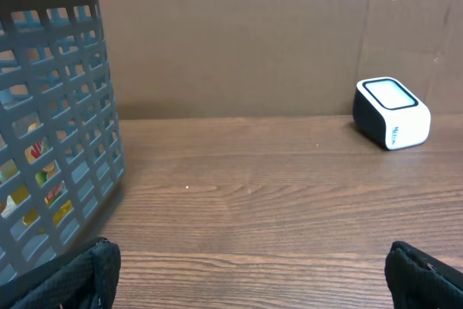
For alignment with the grey basket at (51, 30), the direction of travel is left.
From the lens, the grey basket at (51, 30) is about 23 centimeters away.
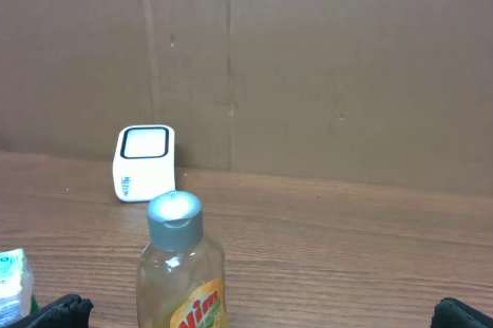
For alignment with the bottle at (179, 278), the direction of travel is left.
From the lens, the bottle at (179, 278) is about 20 centimeters away.
